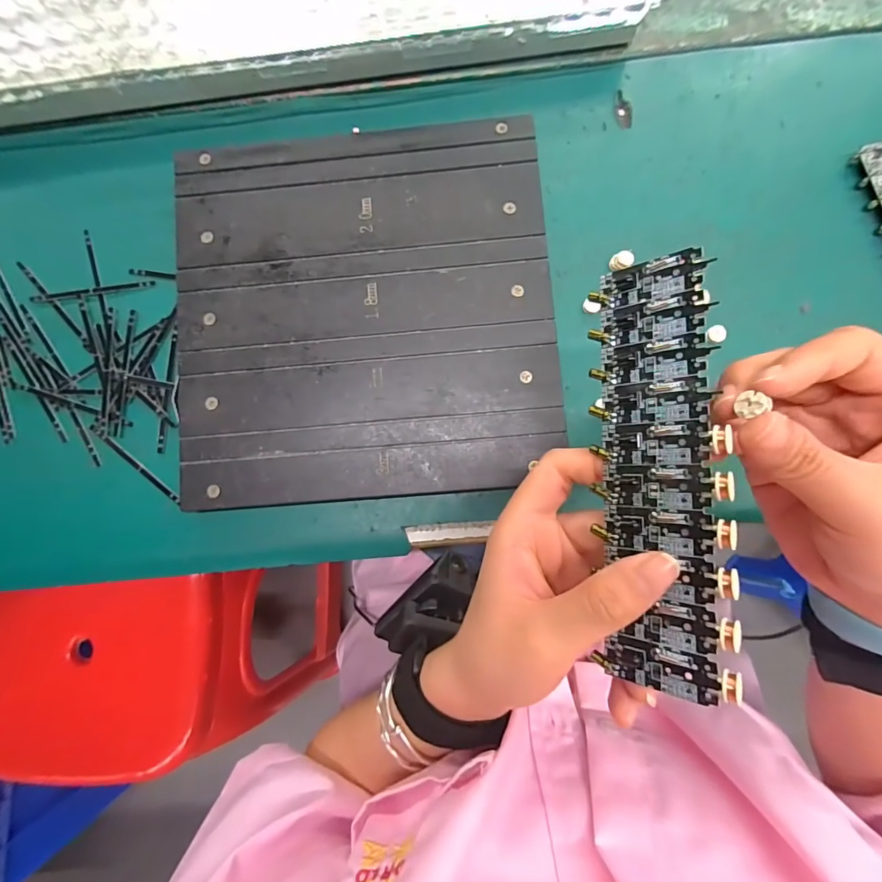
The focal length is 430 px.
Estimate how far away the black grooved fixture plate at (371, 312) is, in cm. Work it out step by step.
Edge pixels: (381, 131), (381, 498)
Physical size ~ 22.5 cm
Size in the image = 498 - 131 = 367 px
Depth = focal length * physical size / size in the image = 430 * 22.5 / 367 = 26.4 cm
